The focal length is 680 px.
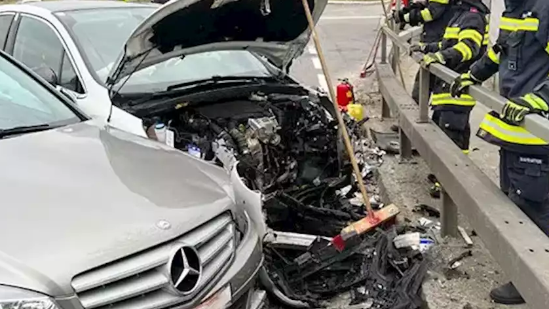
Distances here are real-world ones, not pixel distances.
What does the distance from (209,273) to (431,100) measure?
147 inches

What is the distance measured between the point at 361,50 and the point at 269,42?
11.6 m

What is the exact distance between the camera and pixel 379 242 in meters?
4.31

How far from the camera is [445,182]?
4.15m

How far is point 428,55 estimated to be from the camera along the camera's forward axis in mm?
5076

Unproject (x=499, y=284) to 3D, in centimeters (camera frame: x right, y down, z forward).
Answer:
(123, 71, 388)

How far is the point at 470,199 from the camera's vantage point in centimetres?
368

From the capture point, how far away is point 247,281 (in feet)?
10.3

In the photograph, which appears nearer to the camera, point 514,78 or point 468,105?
point 514,78

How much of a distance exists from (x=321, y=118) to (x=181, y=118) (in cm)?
112

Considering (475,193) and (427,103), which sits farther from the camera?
(427,103)

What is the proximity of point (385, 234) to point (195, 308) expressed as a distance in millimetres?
1917

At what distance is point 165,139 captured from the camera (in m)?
4.44

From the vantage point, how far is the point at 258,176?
4563 mm

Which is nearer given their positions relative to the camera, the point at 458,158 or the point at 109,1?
the point at 458,158

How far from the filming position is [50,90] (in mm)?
4023

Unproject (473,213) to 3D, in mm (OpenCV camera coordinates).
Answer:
(1029, 303, 3632)

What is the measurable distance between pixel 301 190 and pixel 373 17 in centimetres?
2059

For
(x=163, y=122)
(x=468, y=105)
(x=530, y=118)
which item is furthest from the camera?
(x=468, y=105)

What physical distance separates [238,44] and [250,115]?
0.62 metres

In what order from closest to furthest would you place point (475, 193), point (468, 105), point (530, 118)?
point (530, 118), point (475, 193), point (468, 105)

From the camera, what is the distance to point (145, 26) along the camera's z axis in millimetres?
4154

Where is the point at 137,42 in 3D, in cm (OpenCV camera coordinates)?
(-88, -72, 428)
